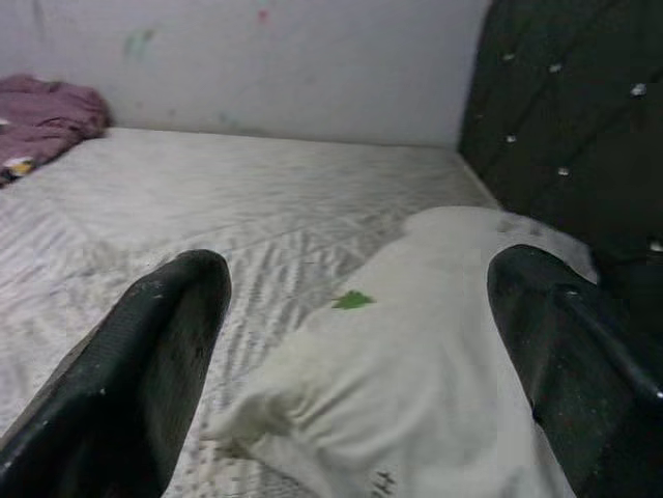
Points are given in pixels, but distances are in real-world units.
How much distance lies between the spot at (474, 458) and the spot at (246, 441), point to point? Roughly is fine. Say it as you would aloud. twenty-four centimetres
How much distance lies between the spot at (578, 409) and the spot at (23, 165), point to point? Roughly is fine. Say it as you would aloud. one hundred thirty-three centimetres
How much distance lies between the spot at (534, 26) and the spot at (589, 467), point to point? Roughly is fine. Say it as you would aloud. one hundred eleven centimetres
I need the depth offset of the spot at (23, 165) relative to the spot at (589, 467), please. Roughly is fine. Say it as you would aloud. one hundred one centimetres
Of the spot at (578, 409) and the spot at (474, 458), which sits deeper in the scene? the spot at (474, 458)
Is the spot at (534, 26) further back in the scene than the spot at (303, 462)? Yes or no? yes
Depth to the spot at (246, 441), please. Roughly is fine. Say it as you would aloud. forty-five centimetres
